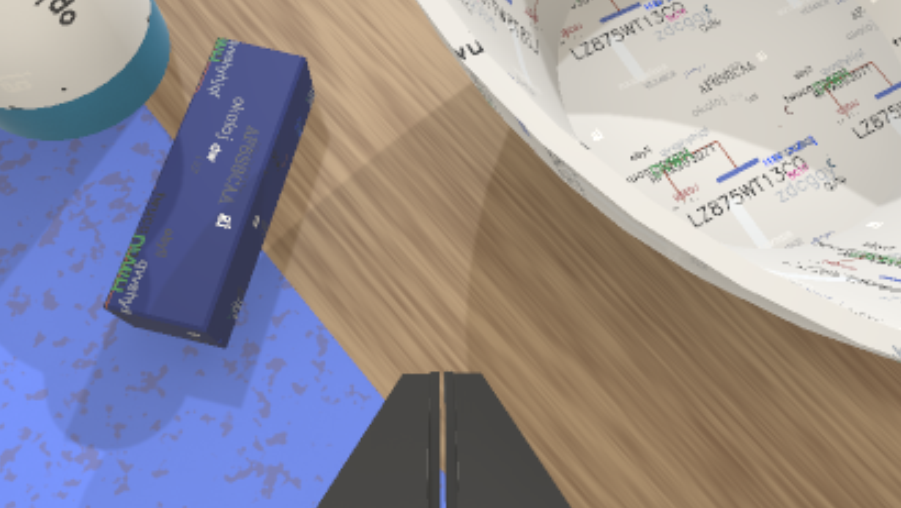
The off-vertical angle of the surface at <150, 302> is 89 deg.
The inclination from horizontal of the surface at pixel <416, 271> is 0 deg.
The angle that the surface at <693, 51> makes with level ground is 0 deg.
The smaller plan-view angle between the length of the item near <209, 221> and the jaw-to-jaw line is 76 deg.
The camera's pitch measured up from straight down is 20 deg.
